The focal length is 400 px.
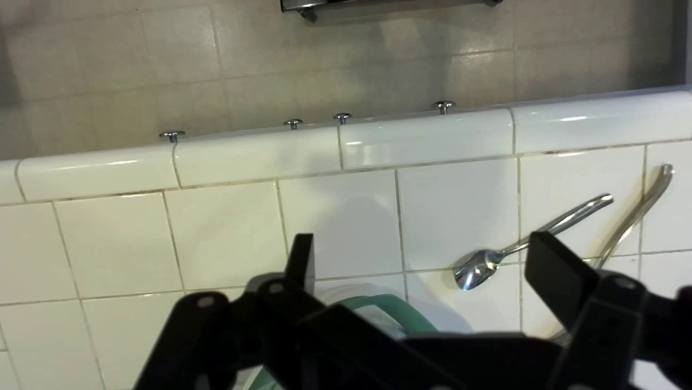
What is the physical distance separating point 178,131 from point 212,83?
21.0 cm

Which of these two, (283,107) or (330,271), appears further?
(283,107)

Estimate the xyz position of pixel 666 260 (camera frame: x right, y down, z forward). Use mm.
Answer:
(302, 60, 377)

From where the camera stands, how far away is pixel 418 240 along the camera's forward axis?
38.4 centimetres

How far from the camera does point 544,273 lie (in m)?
0.146

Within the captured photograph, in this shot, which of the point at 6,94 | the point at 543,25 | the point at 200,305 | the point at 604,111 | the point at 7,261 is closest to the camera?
the point at 200,305

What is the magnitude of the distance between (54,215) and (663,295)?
606 millimetres

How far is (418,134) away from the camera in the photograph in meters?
0.363

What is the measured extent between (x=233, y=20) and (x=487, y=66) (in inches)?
33.40

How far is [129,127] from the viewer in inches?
55.43

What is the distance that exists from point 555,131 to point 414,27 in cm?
104.1

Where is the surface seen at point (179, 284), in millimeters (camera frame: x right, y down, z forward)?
(-174, 89, 407)

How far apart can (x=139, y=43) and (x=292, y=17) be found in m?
0.534

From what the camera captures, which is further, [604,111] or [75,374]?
[75,374]

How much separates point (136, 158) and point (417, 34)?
3.634ft

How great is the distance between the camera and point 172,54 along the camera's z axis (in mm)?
1345

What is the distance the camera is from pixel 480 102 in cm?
132.2

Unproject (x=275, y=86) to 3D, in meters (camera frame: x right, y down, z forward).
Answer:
(-0.247, -0.375, 1.341)

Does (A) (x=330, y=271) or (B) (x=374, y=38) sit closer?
(A) (x=330, y=271)

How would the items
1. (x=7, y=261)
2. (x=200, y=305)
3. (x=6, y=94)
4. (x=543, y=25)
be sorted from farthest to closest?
(x=6, y=94), (x=543, y=25), (x=7, y=261), (x=200, y=305)

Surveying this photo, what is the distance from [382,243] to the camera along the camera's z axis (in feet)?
1.267

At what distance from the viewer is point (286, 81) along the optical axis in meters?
1.335

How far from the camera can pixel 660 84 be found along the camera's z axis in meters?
1.285
